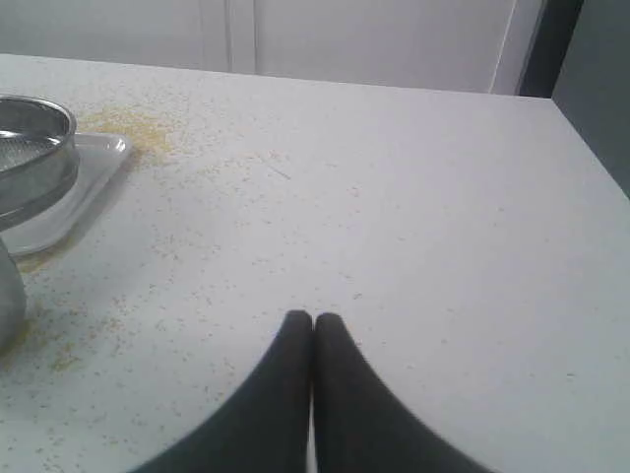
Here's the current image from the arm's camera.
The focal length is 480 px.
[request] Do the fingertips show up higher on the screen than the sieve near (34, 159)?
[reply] No.
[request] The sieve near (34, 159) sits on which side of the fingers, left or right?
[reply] Left, as far as I can tell.
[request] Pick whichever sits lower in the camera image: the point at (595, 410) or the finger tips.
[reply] In the camera image, the point at (595, 410) appears lower than the finger tips.
